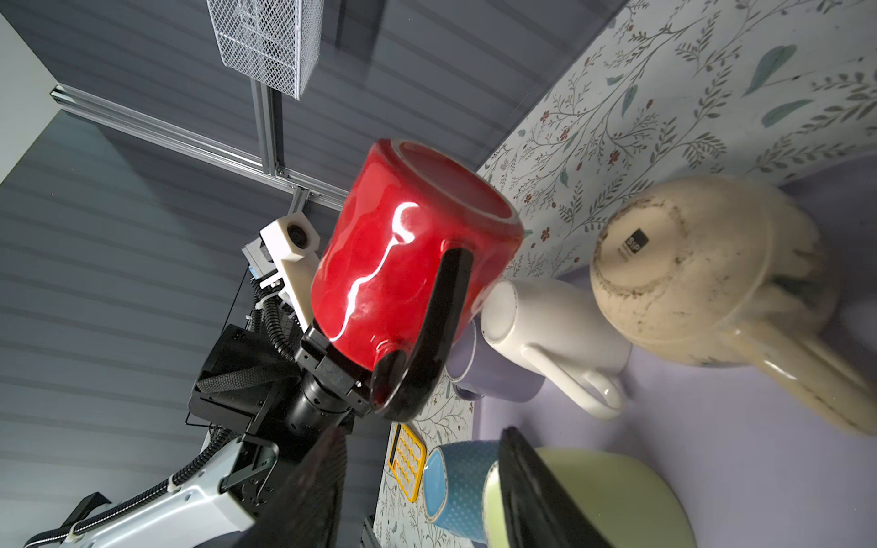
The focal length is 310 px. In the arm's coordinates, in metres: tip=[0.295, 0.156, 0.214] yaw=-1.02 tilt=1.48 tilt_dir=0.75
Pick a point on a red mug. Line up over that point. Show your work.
Red mug: at (427, 236)
Going straight down, the gripper lands at: (794, 521)
Error right in the picture ≈ 0.032 m (as if seen from straight overhead; perspective puts the point's pixel left of the landing spot)
Error up in the picture ≈ 0.056 m
Picture right, in the arm's axes = (cos(yaw), sin(yaw)) = (cos(-1.02), sin(-1.02)) = (0.523, -0.852)
Picture up, in the arm's axes = (-sin(yaw), cos(yaw)) = (0.852, 0.523)
Move = error right × picture right + error up × picture up = 0.032 × (0.523, -0.852) + 0.056 × (0.852, 0.523) = (0.064, 0.002) m
New position = tip + move = (0.295, 0.156) + (0.064, 0.002) = (0.359, 0.158) m
Distance to move = √(0.064² + 0.002²) = 0.064 m
Lined up already (within 0.02 m)? 0.064 ≥ 0.02, so no
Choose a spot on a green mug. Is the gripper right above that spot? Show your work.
Green mug: at (619, 493)
Going straight down, the gripper lands at: (794, 521)
Error right in the picture ≈ -0.054 m
Error up in the picture ≈ 0.019 m
Picture right, in the arm's axes = (cos(yaw), sin(yaw)) = (cos(-1.02), sin(-1.02)) = (0.523, -0.852)
Picture up, in the arm's axes = (-sin(yaw), cos(yaw)) = (0.852, 0.523)
Move = error right × picture right + error up × picture up = -0.054 × (0.523, -0.852) + 0.019 × (0.852, 0.523) = (-0.012, 0.056) m
New position = tip + move = (0.295, 0.156) + (-0.012, 0.056) = (0.283, 0.212) m
Distance to move = √((-0.012)² + 0.056²) = 0.057 m
Lined up (within 0.02 m)? 0.057 ≥ 0.02, so no
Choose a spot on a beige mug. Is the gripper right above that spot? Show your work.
Beige mug: at (714, 280)
Going straight down, the gripper lands at: (794, 521)
Error right in the picture ≈ 0.063 m (as if seen from straight overhead; perspective puts the point's pixel left of the landing spot)
Error up in the picture ≈ 0.061 m
Picture right, in the arm's axes = (cos(yaw), sin(yaw)) = (cos(-1.02), sin(-1.02)) = (0.523, -0.852)
Picture up, in the arm's axes = (-sin(yaw), cos(yaw)) = (0.852, 0.523)
Move = error right × picture right + error up × picture up = 0.063 × (0.523, -0.852) + 0.061 × (0.852, 0.523) = (0.085, -0.022) m
New position = tip + move = (0.295, 0.156) + (0.085, -0.022) = (0.380, 0.134) m
Distance to move = √(0.085² + (-0.022)²) = 0.088 m
Lined up (within 0.02 m)? 0.088 ≥ 0.02, so no
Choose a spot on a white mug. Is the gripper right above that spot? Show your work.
White mug: at (546, 328)
Going straight down, the gripper lands at: (794, 521)
Error right in the picture ≈ -0.033 m
Error up in the picture ≈ 0.111 m
Picture right, in the arm's axes = (cos(yaw), sin(yaw)) = (cos(-1.02), sin(-1.02)) = (0.523, -0.852)
Picture up, in the arm's axes = (-sin(yaw), cos(yaw)) = (0.852, 0.523)
Move = error right × picture right + error up × picture up = -0.033 × (0.523, -0.852) + 0.111 × (0.852, 0.523) = (0.077, 0.086) m
New position = tip + move = (0.295, 0.156) + (0.077, 0.086) = (0.372, 0.242) m
Distance to move = √(0.077² + 0.086²) = 0.115 m
Lined up (within 0.02 m)? 0.115 ≥ 0.02, so no
